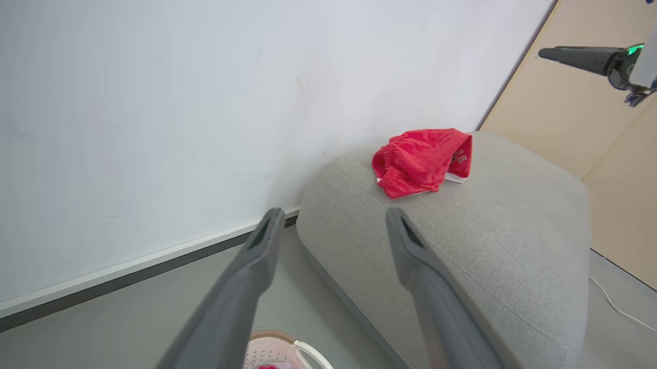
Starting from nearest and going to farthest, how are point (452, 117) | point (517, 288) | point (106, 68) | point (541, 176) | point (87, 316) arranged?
point (106, 68) → point (517, 288) → point (87, 316) → point (541, 176) → point (452, 117)

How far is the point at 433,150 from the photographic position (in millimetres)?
471

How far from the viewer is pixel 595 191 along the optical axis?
1.136 metres

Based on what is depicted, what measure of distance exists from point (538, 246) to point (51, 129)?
30.20 inches

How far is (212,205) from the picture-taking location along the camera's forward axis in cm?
56.2

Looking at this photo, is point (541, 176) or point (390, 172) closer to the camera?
point (390, 172)

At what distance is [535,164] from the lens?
2.581ft

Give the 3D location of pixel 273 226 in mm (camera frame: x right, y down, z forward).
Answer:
(-21, 11, 95)

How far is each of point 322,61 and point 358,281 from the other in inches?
18.30

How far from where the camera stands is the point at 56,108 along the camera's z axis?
29.6cm

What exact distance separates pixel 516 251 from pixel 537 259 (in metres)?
0.039

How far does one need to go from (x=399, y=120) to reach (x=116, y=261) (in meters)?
0.862

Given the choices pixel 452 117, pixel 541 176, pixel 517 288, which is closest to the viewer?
pixel 517 288

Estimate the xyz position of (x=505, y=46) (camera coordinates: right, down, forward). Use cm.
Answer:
(77.3, -65.3, 104.8)

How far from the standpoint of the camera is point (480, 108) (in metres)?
1.285

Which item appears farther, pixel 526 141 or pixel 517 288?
pixel 526 141

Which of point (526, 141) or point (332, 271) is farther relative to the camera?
point (526, 141)

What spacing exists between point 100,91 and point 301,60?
13.00 inches

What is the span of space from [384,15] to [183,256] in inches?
28.46

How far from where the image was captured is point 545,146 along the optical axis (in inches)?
48.01

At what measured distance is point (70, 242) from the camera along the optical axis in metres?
0.399

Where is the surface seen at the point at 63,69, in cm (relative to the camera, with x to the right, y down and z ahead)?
(-31.8, -15.3, 28.0)

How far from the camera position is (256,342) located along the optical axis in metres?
0.392
